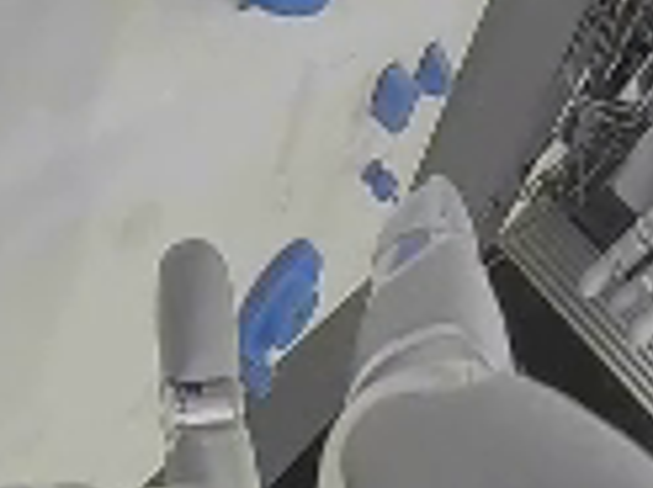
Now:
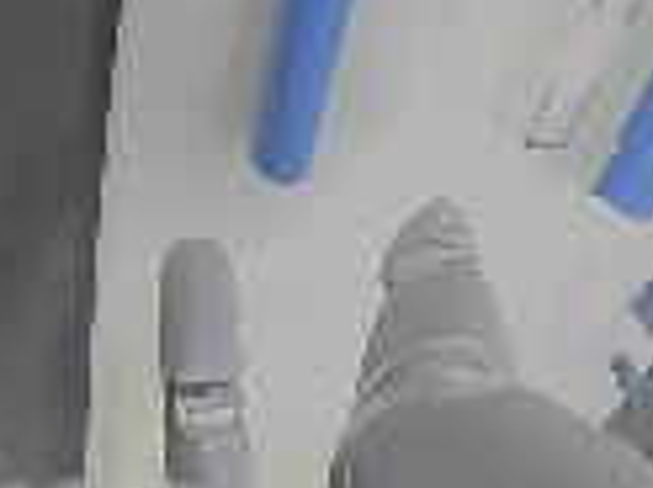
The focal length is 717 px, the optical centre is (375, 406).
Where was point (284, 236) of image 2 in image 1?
out of view
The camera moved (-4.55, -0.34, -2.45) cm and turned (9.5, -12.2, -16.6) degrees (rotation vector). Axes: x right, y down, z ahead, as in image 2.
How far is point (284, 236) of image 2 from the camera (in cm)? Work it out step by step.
Same point in image 1: out of view, so can't triangulate
Depth by eye ≈ 19.3 cm
